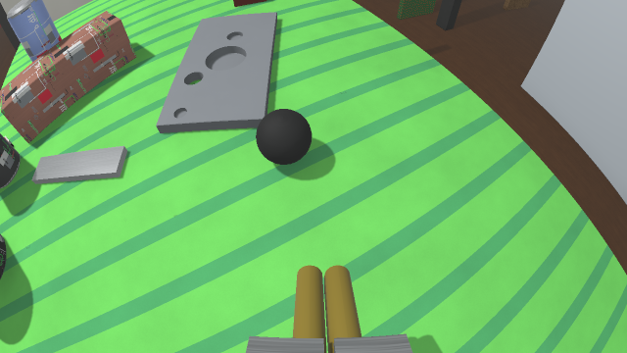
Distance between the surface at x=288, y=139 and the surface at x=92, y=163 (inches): 7.5 inches
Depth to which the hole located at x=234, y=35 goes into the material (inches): 0.2 inches
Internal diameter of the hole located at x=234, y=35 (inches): 0.8 inches
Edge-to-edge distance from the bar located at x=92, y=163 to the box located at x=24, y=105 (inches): 2.3 inches
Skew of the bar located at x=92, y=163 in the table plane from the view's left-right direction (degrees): 4°
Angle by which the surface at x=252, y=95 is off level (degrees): 0°
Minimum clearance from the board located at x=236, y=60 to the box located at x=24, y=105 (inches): 3.2 inches
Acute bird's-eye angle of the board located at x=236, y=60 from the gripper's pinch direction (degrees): 88°
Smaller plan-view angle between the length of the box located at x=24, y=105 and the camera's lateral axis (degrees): 49°
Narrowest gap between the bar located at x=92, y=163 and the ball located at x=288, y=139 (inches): 5.1 inches
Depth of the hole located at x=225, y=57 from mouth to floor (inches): 0.4 inches
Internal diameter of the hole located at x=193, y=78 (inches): 0.8 inches
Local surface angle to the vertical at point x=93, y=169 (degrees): 89°
